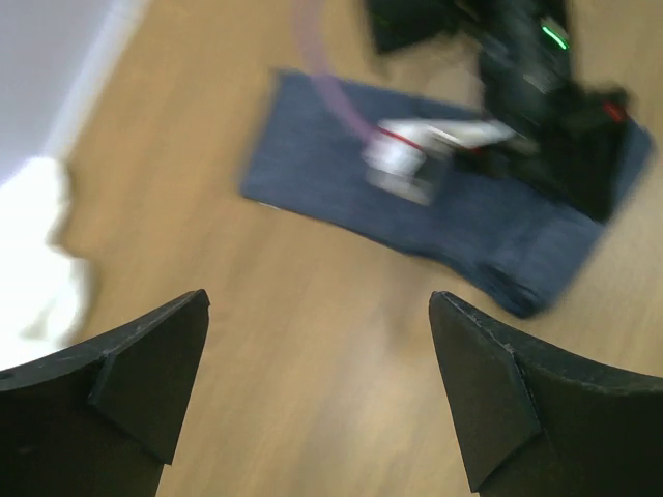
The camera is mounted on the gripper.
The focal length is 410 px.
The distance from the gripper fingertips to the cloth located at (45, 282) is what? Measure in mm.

431mm

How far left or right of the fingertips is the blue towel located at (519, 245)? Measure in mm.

Right 154mm

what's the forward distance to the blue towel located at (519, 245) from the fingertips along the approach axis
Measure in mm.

126mm

